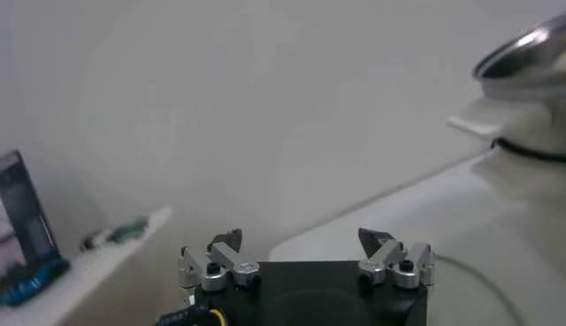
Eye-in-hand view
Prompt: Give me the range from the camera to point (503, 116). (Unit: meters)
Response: 0.233

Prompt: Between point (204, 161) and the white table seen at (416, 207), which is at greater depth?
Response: point (204, 161)

